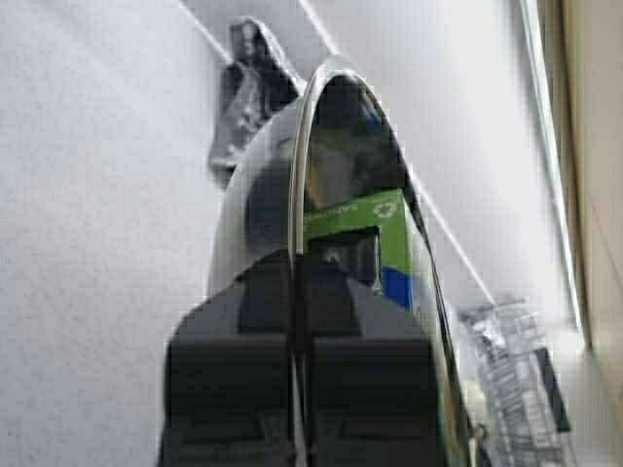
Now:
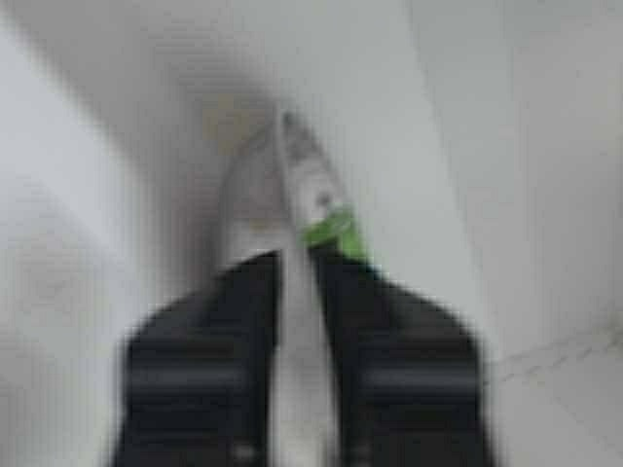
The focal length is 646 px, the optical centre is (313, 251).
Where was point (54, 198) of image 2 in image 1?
out of view
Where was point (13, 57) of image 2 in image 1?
out of view
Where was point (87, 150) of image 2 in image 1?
out of view
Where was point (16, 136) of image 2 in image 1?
out of view
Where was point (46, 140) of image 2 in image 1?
out of view
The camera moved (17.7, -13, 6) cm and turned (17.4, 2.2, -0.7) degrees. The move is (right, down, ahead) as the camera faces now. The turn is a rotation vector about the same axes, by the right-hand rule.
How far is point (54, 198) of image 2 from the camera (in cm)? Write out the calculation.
Same point in image 1: out of view, so can't triangulate
Estimated depth ≈ 44.7 cm
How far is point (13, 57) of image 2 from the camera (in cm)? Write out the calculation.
Same point in image 1: out of view, so can't triangulate
Estimated depth ≈ 36.4 cm
